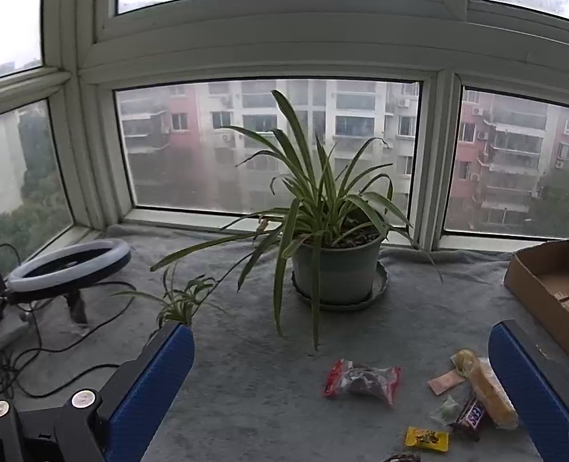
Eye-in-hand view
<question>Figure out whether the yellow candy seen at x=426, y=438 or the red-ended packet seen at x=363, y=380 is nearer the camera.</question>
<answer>The yellow candy</answer>
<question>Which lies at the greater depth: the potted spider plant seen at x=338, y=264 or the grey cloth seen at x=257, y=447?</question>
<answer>The potted spider plant</answer>
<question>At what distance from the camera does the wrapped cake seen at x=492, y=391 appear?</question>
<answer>30.1 cm</answer>
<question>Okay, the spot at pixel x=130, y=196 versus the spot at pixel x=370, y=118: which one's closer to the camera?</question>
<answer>The spot at pixel x=370, y=118</answer>
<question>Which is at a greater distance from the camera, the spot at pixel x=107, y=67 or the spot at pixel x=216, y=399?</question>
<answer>The spot at pixel x=107, y=67</answer>
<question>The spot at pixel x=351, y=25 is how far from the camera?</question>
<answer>44.6 cm</answer>
